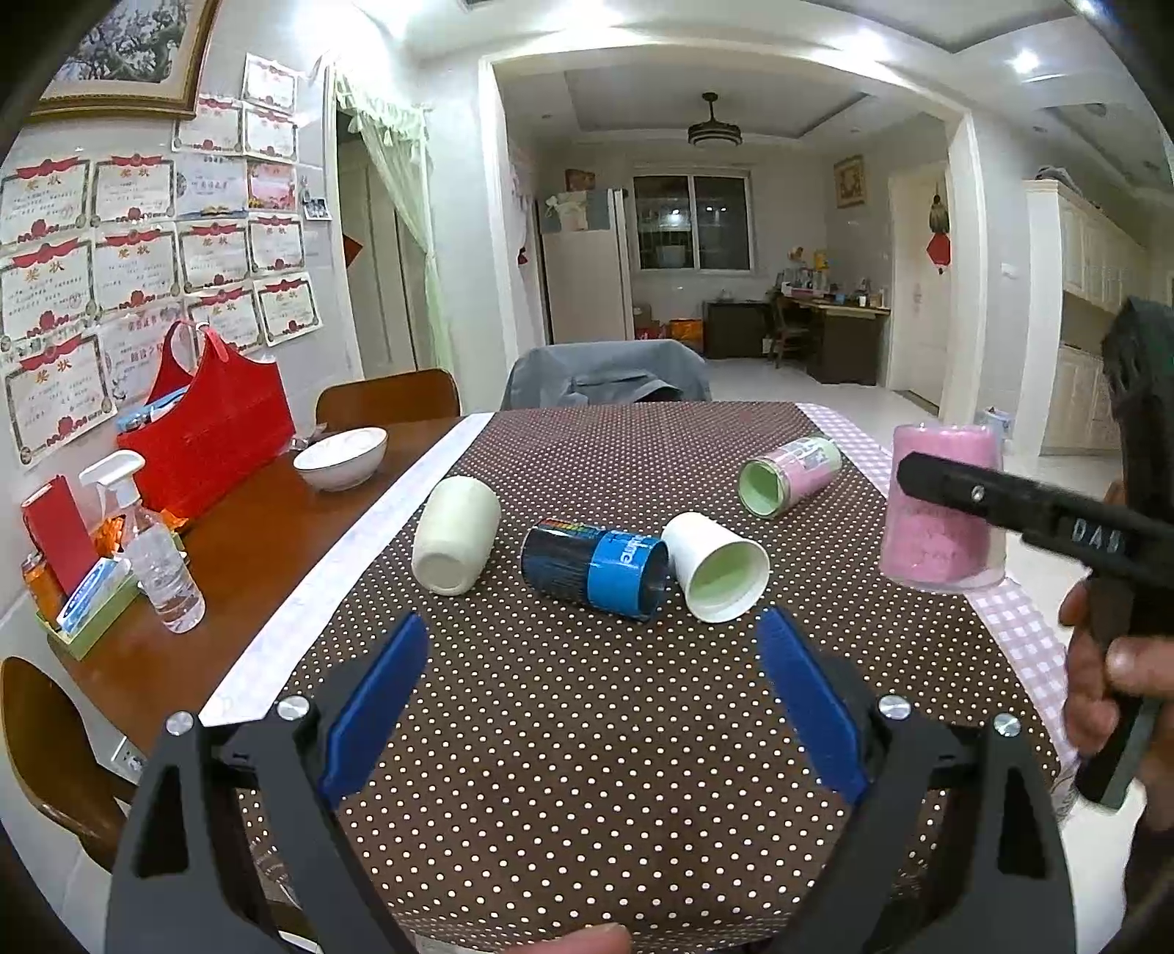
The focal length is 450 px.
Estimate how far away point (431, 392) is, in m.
1.05
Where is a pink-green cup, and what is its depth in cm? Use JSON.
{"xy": [789, 475], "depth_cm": 43.9}
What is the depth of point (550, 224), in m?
3.39
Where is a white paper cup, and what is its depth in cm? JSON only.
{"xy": [716, 577], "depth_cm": 34.6}
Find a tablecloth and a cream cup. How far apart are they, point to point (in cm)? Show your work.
Tablecloth: at (588, 734), depth ≈ 25.6 cm
Cream cup: at (456, 544), depth ≈ 37.2 cm
Gap across the image ≈ 15.7 cm
Depth gap = 37.2 − 25.6 = 11.6 cm
Straight-line distance = √(gap across the image² + depth gap²) = √(15.7² + 11.6²) = 19.5 cm
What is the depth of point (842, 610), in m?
0.33
